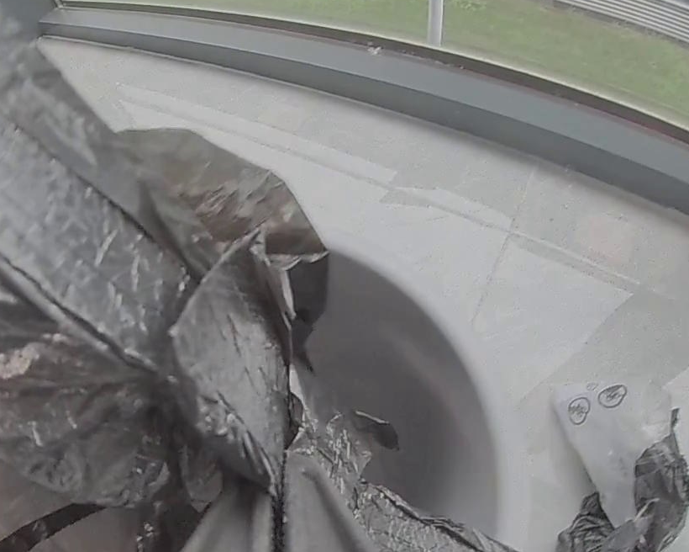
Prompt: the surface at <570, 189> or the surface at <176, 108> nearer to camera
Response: The surface at <570, 189>

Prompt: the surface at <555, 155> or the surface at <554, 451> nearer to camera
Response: The surface at <554, 451>

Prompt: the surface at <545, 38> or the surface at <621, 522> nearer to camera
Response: The surface at <621, 522>

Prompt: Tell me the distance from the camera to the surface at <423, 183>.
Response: 52.0 cm

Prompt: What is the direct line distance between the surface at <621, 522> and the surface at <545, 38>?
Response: 50.8 cm

